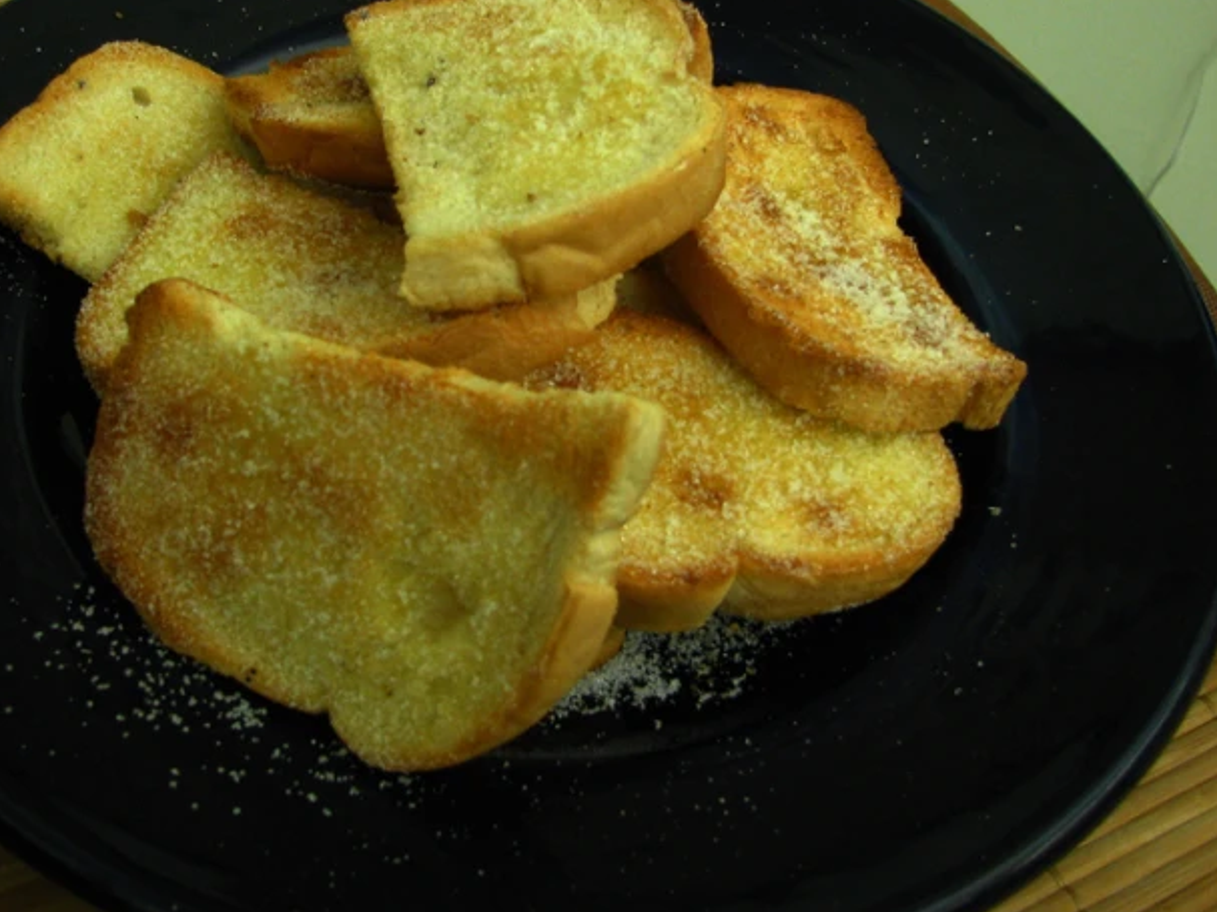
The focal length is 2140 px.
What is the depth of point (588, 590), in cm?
38.5
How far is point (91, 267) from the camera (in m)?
0.481
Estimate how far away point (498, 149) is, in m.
0.454
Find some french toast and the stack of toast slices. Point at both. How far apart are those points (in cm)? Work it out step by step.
French toast: pixel (361, 526), depth ≈ 40.7 cm
Stack of toast slices: pixel (490, 353), depth ≈ 43.9 cm
Gap in the image plane ≈ 4.1 cm
Depth gap = 43.9 - 40.7 = 3.2 cm
Total distance = √(gap in the image plane² + depth gap²) = √(4.1² + 3.2²) = 5.2 cm
